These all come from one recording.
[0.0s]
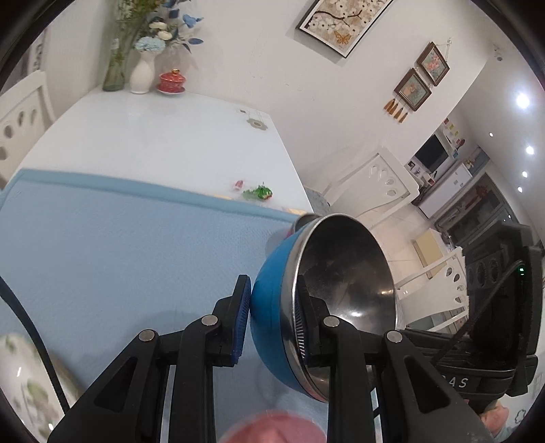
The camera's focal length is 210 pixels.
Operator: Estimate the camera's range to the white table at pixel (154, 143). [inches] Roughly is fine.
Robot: 16 in, roughly.
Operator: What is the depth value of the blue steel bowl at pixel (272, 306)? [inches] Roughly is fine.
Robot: That's 4 in.
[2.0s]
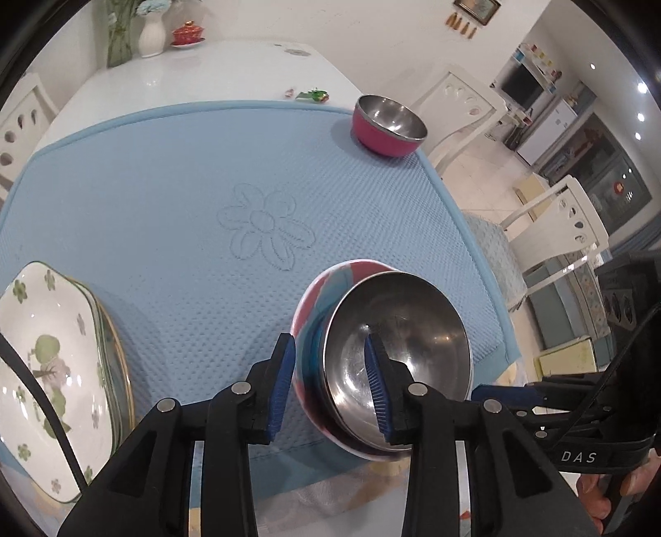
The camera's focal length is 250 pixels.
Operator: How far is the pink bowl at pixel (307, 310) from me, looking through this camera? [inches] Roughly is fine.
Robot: It's 5 in away.
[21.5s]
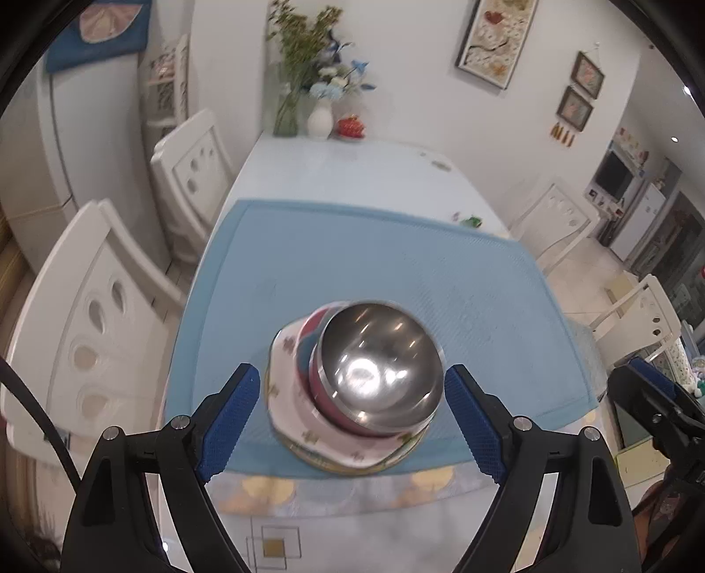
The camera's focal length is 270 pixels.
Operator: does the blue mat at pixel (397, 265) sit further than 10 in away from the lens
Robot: yes
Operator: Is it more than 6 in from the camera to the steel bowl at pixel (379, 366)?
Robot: yes
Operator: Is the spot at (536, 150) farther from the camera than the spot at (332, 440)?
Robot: yes
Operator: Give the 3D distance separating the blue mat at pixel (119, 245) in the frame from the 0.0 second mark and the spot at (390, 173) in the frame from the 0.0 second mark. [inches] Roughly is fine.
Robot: Roughly 44 in in a straight line.
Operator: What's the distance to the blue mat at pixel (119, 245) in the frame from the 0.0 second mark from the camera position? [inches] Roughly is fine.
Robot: About 9 in.
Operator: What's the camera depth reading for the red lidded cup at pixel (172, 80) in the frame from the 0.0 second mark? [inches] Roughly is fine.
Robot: Around 21 in.
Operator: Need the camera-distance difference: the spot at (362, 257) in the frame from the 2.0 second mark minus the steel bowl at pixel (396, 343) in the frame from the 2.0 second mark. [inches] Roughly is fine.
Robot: Roughly 3 in.
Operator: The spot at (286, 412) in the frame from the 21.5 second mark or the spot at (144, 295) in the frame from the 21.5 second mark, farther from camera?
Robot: The spot at (144, 295) in the frame from the 21.5 second mark is further away.
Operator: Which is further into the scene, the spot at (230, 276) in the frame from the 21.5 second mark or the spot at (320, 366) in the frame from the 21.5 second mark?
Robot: The spot at (230, 276) in the frame from the 21.5 second mark is the farther one.
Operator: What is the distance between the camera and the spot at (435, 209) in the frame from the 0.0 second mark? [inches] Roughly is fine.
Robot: 153 in, roughly.
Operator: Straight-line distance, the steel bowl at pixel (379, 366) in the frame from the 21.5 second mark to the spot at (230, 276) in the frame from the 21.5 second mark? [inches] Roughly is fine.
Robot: About 11 in apart.
